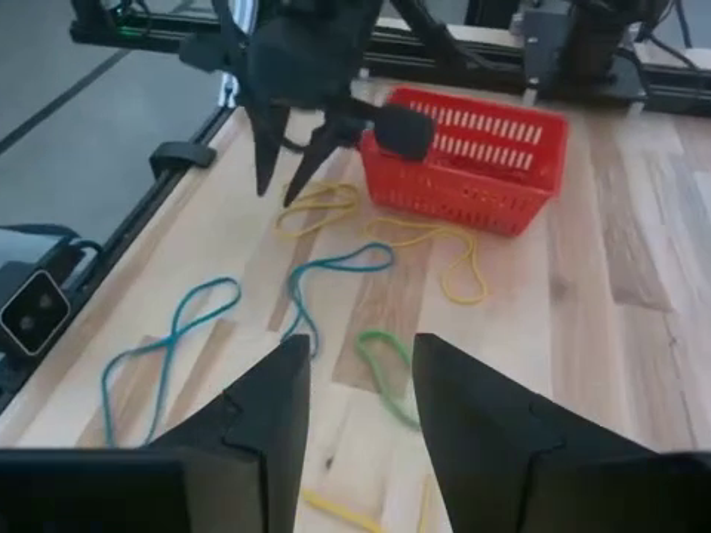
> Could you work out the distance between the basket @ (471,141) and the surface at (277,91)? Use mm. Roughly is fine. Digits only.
224
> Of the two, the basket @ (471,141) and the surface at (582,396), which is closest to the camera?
surface at (582,396)
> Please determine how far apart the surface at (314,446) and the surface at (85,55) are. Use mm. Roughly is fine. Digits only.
2927
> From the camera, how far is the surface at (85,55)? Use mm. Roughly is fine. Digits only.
2492
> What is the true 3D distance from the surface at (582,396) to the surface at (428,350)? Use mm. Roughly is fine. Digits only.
248
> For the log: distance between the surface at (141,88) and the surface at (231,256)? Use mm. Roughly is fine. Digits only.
2248
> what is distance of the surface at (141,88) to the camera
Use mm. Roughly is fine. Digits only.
2229
